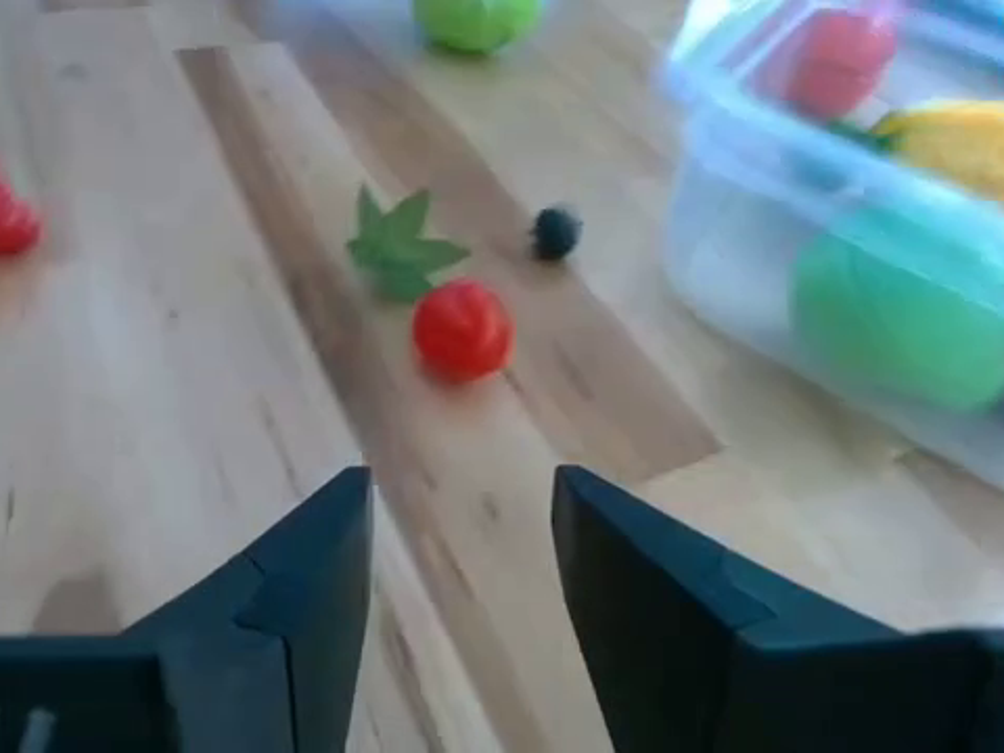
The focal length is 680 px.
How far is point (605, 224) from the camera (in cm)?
22.6
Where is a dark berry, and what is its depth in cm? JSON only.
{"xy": [555, 222], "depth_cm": 20.5}
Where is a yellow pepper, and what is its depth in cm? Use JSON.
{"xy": [984, 143], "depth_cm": 21.2}
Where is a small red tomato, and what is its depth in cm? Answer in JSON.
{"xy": [463, 323], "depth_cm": 16.7}
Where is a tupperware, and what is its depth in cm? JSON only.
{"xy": [877, 270], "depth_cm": 15.6}
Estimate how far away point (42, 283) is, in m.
0.179
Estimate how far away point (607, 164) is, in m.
0.250
